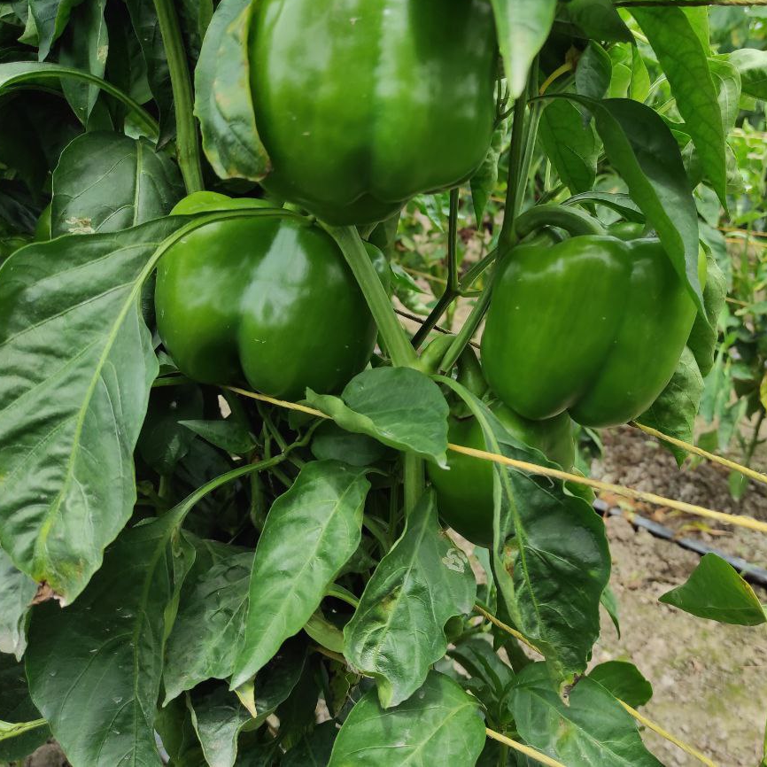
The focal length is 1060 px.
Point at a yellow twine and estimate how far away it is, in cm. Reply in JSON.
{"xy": [668, 500], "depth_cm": 34.0}
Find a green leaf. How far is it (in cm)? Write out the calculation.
Position in the image: (543, 553)
Edges: (453, 382), (582, 670)
Span in pixels = √((582 − 453)² + (670 − 382)²) = 316 px
Actual span ≈ 10.8 cm
Depth = focal length × actual span / span in pixels = 1060 × 10.8 / 316 = 36.2 cm
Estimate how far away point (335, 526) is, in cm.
36.0
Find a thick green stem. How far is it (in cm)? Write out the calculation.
Position in the image: (387, 334)
Edges: (355, 228), (419, 501)
Span in pixels = √((419 − 355)² + (501 − 228)²) = 280 px
Actual span ≈ 10.2 cm
Depth = focal length × actual span / span in pixels = 1060 × 10.2 / 280 = 38.6 cm
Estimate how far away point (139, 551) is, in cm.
38.9
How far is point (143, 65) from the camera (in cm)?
42.6
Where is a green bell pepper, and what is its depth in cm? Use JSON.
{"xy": [368, 85], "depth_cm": 30.9}
